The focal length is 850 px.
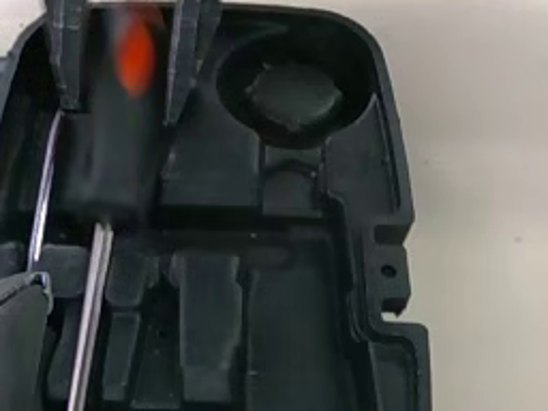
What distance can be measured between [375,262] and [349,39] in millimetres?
103

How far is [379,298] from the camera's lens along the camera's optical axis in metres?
0.248

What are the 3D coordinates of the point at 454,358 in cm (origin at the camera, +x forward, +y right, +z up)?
(26.7, 5.8, -4.9)

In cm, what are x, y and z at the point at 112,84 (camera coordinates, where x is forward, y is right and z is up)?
(29.4, -5.6, 4.2)

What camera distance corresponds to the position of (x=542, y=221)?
303 mm

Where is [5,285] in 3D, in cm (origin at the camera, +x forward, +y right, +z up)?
(9.3, -3.0, -0.9)

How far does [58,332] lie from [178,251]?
0.045 m

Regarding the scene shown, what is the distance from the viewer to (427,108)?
33.9 cm

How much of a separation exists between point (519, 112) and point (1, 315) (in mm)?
286

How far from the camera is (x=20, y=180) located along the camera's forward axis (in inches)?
11.17

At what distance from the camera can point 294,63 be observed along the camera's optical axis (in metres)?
0.328

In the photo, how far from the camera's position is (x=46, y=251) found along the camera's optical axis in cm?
26.1

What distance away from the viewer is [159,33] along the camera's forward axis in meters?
0.306

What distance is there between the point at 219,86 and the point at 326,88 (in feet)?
0.132

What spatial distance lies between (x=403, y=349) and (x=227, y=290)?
0.055m

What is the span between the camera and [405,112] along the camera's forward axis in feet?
1.105

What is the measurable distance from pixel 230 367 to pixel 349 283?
46 millimetres

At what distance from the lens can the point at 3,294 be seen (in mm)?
90
